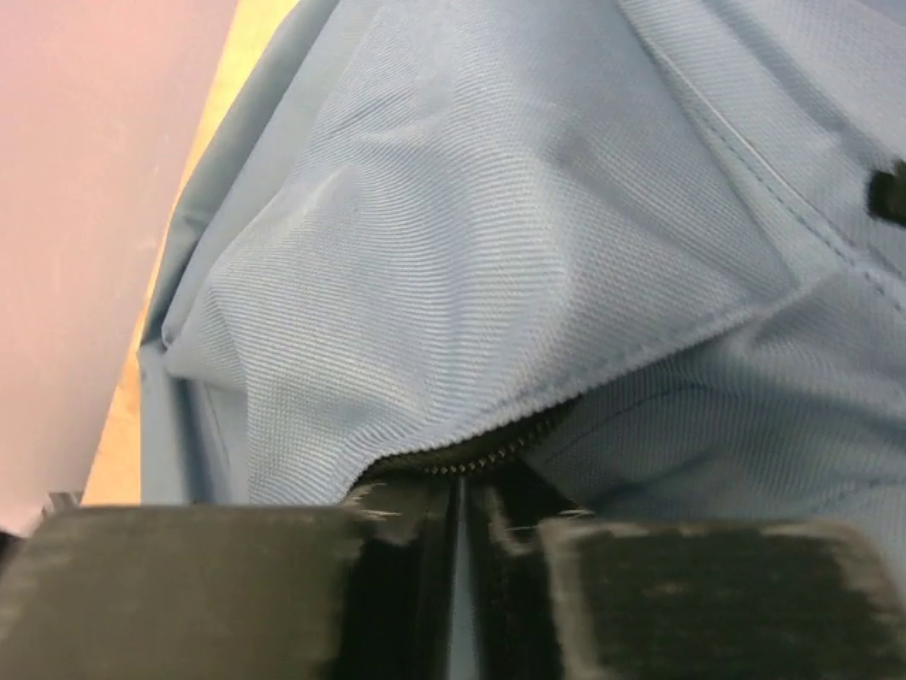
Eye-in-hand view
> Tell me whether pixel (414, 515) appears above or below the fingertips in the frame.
below
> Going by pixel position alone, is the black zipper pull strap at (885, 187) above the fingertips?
yes
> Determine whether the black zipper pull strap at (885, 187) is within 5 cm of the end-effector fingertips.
no
